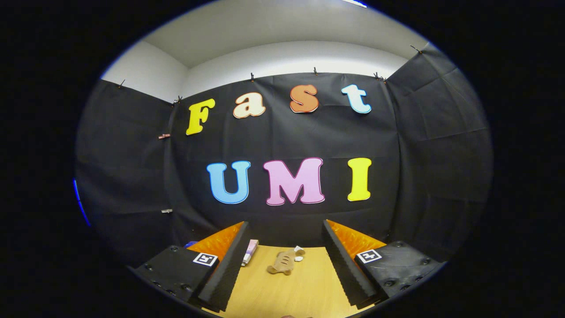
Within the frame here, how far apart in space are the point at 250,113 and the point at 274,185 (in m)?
0.59

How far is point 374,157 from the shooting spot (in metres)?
0.83

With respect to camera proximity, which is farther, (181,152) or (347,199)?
(181,152)

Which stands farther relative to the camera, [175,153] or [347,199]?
[175,153]

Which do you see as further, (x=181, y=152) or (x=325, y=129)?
(x=181, y=152)

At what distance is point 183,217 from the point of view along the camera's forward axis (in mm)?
935

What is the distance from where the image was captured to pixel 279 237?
0.83m

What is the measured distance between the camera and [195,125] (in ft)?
3.23

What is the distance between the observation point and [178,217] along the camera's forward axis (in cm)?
91.9

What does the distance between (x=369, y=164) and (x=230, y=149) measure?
0.93m

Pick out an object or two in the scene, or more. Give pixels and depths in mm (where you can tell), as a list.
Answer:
- wooden table (282, 287)
- small tan shoe (280, 263): 519 mm

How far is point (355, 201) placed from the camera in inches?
31.87

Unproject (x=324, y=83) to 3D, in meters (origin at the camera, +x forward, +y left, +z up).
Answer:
(0.923, -0.292, 0.714)

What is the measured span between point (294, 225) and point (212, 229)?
0.65m

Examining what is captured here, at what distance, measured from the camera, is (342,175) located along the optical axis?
0.83 m

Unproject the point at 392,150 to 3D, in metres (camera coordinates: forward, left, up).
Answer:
(0.824, -0.749, 0.117)

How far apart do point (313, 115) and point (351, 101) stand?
0.33 m

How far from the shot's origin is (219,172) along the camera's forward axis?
0.92m
